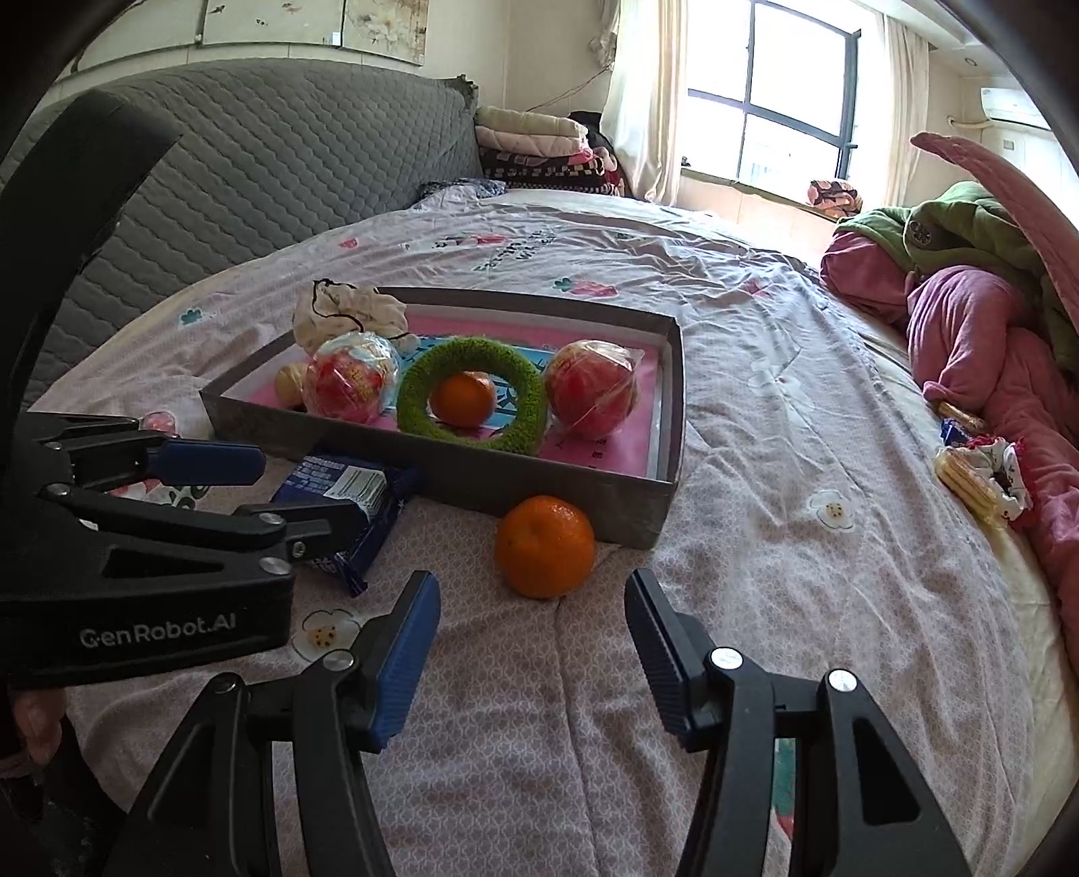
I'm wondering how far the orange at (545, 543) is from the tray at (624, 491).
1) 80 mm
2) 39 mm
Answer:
2)
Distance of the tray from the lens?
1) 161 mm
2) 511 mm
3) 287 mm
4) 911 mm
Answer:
1)
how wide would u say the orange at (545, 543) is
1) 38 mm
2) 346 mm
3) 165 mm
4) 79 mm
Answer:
1)
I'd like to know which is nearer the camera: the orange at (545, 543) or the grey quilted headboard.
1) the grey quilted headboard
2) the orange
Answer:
2)
